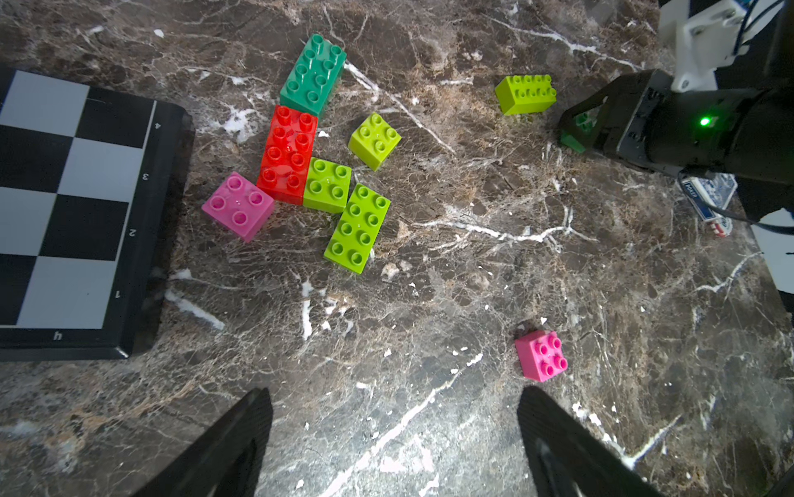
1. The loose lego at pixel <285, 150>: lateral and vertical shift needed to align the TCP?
Getting the TCP in line with the loose lego at pixel <285, 150> takes 3.0 inches to the left and 2.0 inches up.
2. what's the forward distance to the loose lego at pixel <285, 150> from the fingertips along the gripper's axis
The approach-axis offset between the TCP and the loose lego at pixel <285, 150> is 5.8 inches.
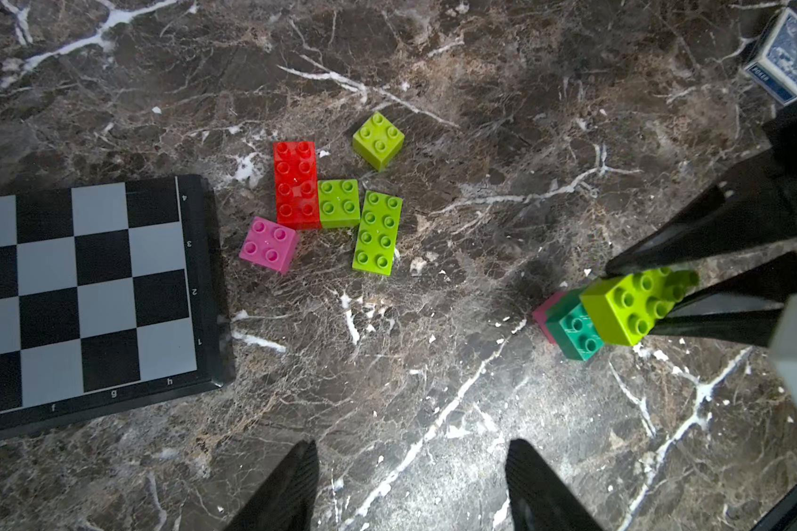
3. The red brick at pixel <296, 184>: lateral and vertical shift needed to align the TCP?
Getting the TCP in line with the red brick at pixel <296, 184> takes 3.4 inches to the left and 1.4 inches up.
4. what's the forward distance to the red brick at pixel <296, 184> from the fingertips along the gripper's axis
The approach-axis offset between the TCP and the red brick at pixel <296, 184> is 7.4 inches.
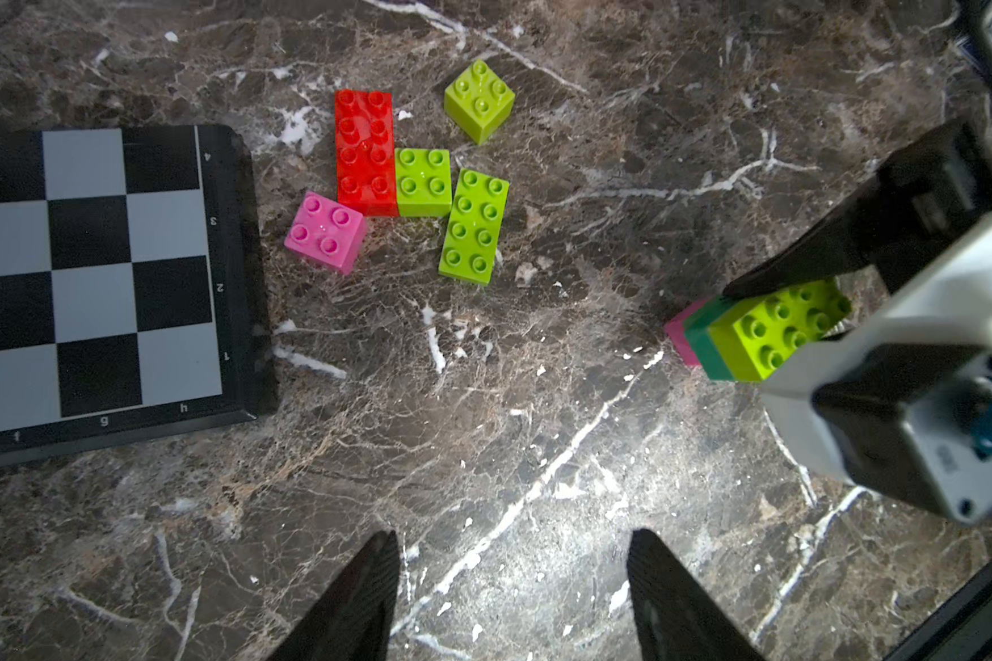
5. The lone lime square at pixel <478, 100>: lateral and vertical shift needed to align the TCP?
Getting the TCP in line with the lone lime square at pixel <478, 100> takes 0.7 inches to the left and 3.9 inches up.
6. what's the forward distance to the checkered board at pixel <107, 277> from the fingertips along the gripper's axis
The approach-axis offset between the TCP and the checkered board at pixel <107, 277> is 4.2 inches.
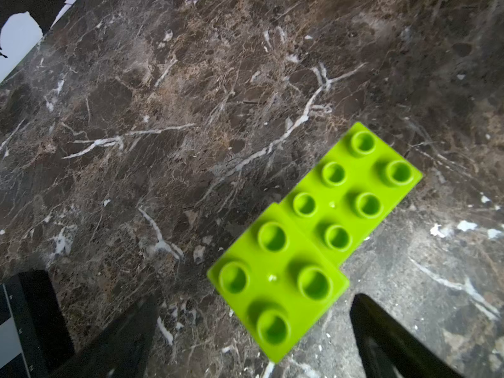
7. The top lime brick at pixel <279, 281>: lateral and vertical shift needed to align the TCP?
Getting the TCP in line with the top lime brick at pixel <279, 281> takes 0.3 inches to the right and 1.4 inches up.
